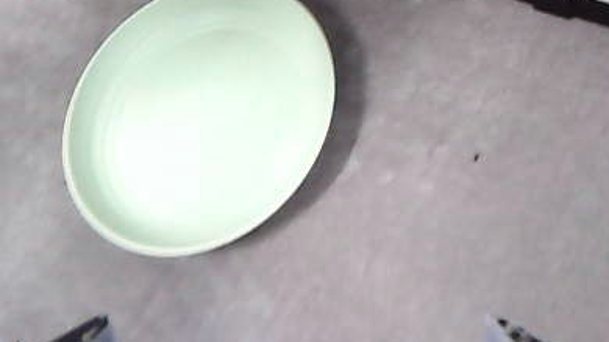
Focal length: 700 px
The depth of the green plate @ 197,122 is 19.4 in.
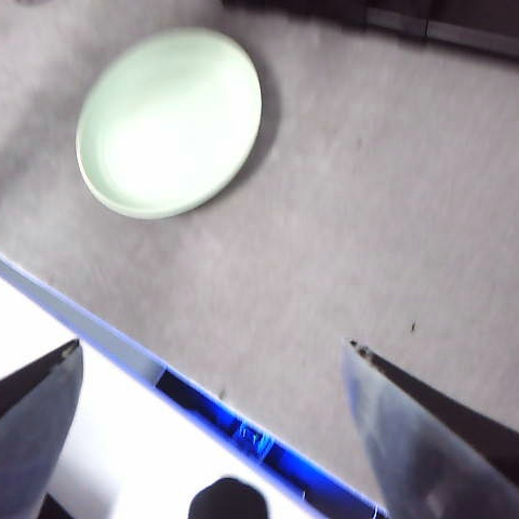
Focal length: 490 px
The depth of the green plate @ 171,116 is 19.8 in.
